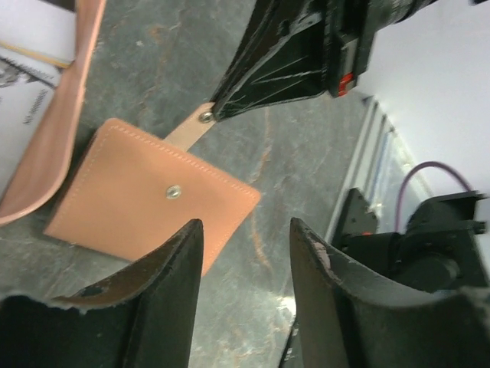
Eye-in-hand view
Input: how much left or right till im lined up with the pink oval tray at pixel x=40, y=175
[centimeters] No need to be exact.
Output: Left 11 cm.
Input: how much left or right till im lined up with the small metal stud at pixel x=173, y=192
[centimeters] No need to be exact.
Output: Left 5 cm.
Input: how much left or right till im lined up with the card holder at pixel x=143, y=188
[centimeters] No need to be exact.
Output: Left 6 cm.
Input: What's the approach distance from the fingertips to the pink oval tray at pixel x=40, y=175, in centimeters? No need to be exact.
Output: 4 cm.
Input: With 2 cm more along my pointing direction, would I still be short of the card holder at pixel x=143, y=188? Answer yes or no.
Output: Yes.
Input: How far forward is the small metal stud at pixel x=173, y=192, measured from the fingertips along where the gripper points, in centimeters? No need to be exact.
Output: 5 cm.
